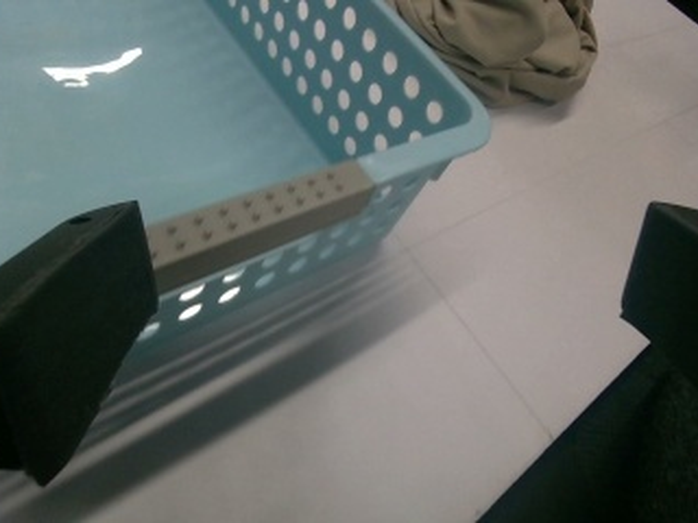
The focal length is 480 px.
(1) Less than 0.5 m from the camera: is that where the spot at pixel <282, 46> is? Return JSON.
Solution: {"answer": true}
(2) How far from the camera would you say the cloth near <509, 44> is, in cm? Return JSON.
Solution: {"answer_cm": 28.9}
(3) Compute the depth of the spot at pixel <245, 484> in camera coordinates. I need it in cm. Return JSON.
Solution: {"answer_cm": 15.9}
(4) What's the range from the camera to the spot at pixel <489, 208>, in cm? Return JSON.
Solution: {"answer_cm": 26.7}
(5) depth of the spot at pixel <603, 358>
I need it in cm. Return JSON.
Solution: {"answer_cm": 23.3}
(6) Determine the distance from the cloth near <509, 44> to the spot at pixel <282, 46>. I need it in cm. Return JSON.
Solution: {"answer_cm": 14.3}
